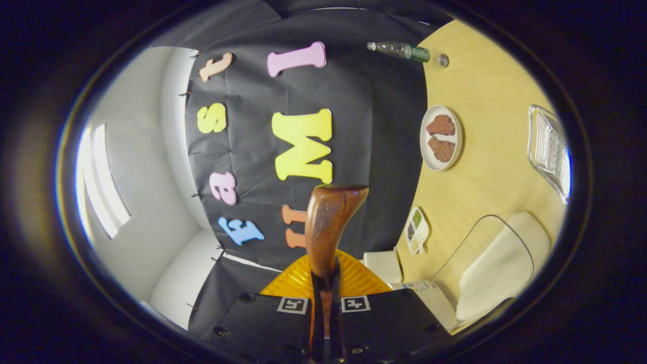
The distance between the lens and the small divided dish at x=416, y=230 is 513mm.
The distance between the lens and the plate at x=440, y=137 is 374mm.
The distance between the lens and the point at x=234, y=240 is 941mm.
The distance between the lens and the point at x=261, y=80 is 614mm.
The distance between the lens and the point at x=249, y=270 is 966mm.
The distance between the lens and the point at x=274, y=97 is 648mm.
